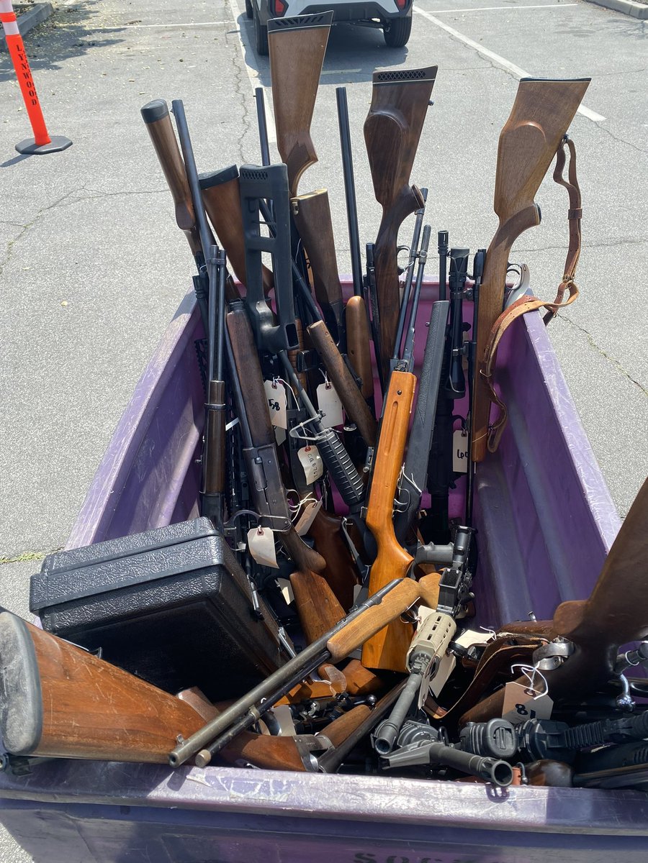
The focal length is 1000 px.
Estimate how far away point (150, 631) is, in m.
1.337
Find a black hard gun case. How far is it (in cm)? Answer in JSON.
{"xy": [161, 608], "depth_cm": 131.0}
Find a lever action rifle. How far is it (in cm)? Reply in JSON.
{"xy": [518, 204], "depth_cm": 185.7}
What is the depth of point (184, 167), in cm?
182.6
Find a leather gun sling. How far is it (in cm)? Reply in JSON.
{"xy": [533, 300], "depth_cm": 183.3}
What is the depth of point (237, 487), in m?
1.776
